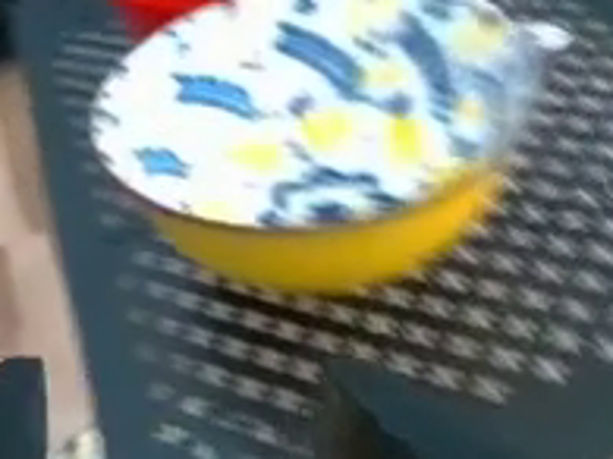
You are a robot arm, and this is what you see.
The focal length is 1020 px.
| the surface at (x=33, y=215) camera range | 600 millimetres. |
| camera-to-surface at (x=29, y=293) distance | 549 millimetres. |
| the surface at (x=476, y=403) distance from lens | 271 millimetres. |
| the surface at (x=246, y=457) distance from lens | 265 millimetres. |
